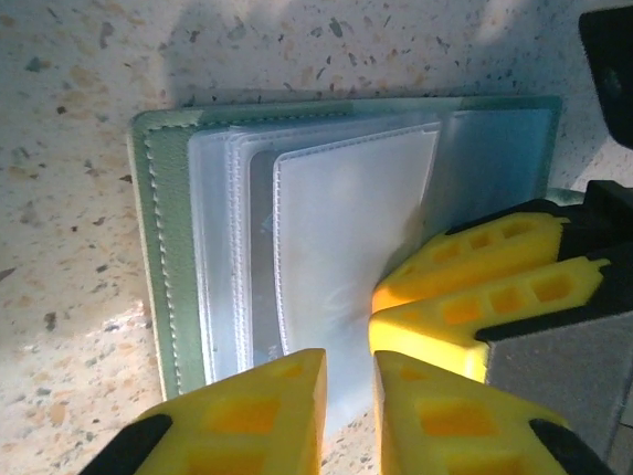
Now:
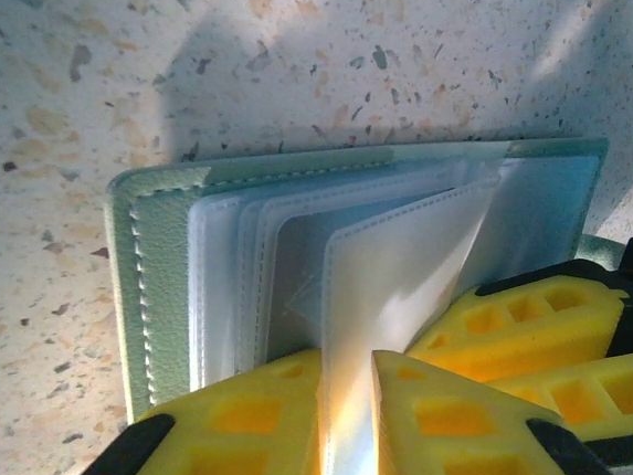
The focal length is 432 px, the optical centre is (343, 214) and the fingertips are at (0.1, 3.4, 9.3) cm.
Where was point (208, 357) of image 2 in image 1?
[208, 260]
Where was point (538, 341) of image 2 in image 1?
[491, 262]
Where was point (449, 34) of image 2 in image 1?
[395, 7]
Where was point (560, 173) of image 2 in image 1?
[515, 126]
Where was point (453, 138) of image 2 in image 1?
[409, 95]
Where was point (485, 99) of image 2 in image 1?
[436, 62]
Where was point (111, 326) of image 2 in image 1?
[135, 238]
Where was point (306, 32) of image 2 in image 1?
[272, 9]
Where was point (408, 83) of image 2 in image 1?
[363, 48]
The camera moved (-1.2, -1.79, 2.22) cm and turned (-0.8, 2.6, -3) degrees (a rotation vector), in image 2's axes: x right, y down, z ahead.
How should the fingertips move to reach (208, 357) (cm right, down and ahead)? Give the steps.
Same point in image 1: (208, 260)
Lens distortion: small
Without the rotation = (208, 260) rotated by (0.8, -2.6, 3) degrees = (184, 247)
Disparity in y = 247 − 357 = -110 px
Pixels from centre = 247 − 214 = 33 px
Depth = (focal length × move down − pixels from centre × move ahead) ÷ disparity = (432 × (-1.79) − 33 × 2.22) ÷ (-110) = (-773.28 − 73.26) ÷ (-110) = -846.54 ÷ (-110) = 7.7 cm
Right of the camera = (x − centre x) × depth ÷ focal length = (208 − 343) × 7.7 ÷ 432 = -2.4 cm
Down from the camera = (y − centre y) × depth ÷ focal length = (357 − 214) × 7.7 ÷ 432 = 2.5 cm
From the fingertips = (right, down, depth) − fingertips = (-2.4, 2.5, 7.7) − (0.1, 3.4, 9.3) = (-2.5, -0.9, -1.6) cm
Between the fingers? maybe
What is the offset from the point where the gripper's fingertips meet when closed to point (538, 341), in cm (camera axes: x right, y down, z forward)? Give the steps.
Same point in image 1: (491, 262)
Lens distortion: small
Without the rotation = (491, 262) rotated by (0.8, -2.6, 3) degrees = (467, 262)
Disparity in y = 262 − 341 = -79 px
Pixels from centre = 262 − 214 = 48 px
Depth = (focal length × move down − pixels from centre × move ahead) ÷ disparity = (432 × (-1.79) − 48 × 2.22) ÷ (-79) = (-773.28 − 106.56) ÷ (-79) = -879.84 ÷ (-79) = 11.1 cm
Right of the camera = (x − centre x) × depth ÷ focal length = (538 − 343) × 11.1 ÷ 432 = 5.0 cm
Down from the camera = (y − centre y) × depth ÷ focal length = (341 − 214) × 11.1 ÷ 432 = 3.3 cm
From the fingertips = (right, down, depth) − fingertips = (5.0, 3.3, 11.1) − (0.1, 3.4, 9.3) = (4.9, -0.1, 1.8) cm
Between the fingers? no
